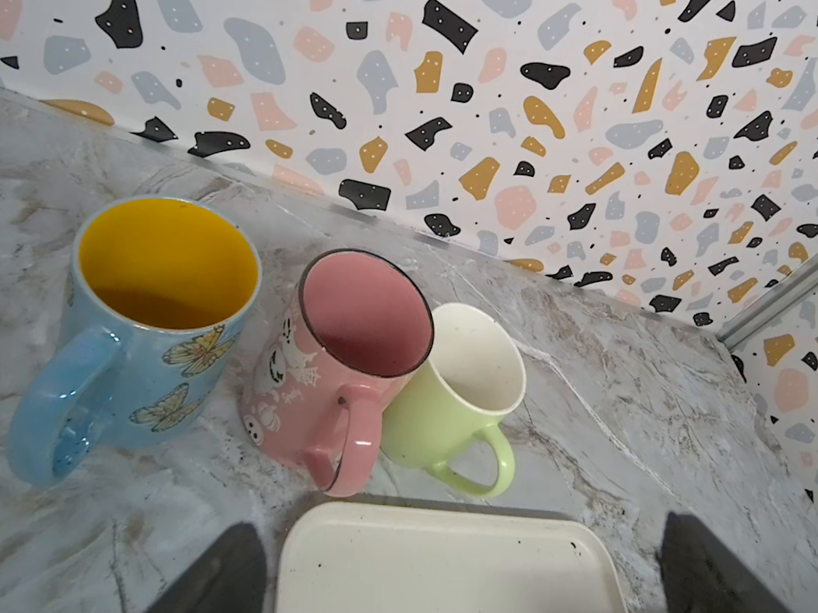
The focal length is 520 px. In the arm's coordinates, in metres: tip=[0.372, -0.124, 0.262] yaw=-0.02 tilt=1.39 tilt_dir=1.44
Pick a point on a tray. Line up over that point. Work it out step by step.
Tray: pixel (425, 601)
Where the gripper would land: below the image
Offset right in the image ≈ 0.124 m
Offset up in the image ≈ 0.091 m
Image right, in the arm's axes = (cos(yaw), sin(yaw)) = (cos(-0.02), sin(-0.02)) = (1.000, -0.020)
Image up, in the arm's axes = (-sin(yaw), cos(yaw)) = (0.020, 1.000)
Move = offset right × image right + offset up × image up = 0.124 × (1.000, -0.020) + 0.091 × (0.020, 1.000) = (0.126, 0.089) m
New position = tip + move = (0.372, -0.124) + (0.126, 0.089) = (0.498, -0.035) m
Length of the move = √(0.126² + 0.089²) = 0.154 m
Lined up already (within 0.02 m)? 0.154 ≥ 0.02, so no
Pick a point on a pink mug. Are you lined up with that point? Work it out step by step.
Pink mug: pixel (353, 341)
Where the gripper would land: below the image
Offset right in the image ≈ 0.027 m
Offset up in the image ≈ 0.209 m
Image right, in the arm's axes = (cos(yaw), sin(yaw)) = (cos(-0.02), sin(-0.02)) = (1.000, -0.020)
Image up, in the arm's axes = (-sin(yaw), cos(yaw)) = (0.020, 1.000)
Move = offset right × image right + offset up × image up = 0.027 × (1.000, -0.020) + 0.209 × (0.020, 1.000) = (0.031, 0.208) m
New position = tip + move = (0.372, -0.124) + (0.031, 0.208) = (0.403, 0.084) m
Length of the move = √(0.031² + 0.208²) = 0.210 m
Lined up (within 0.02 m)? 0.210 ≥ 0.02, so no
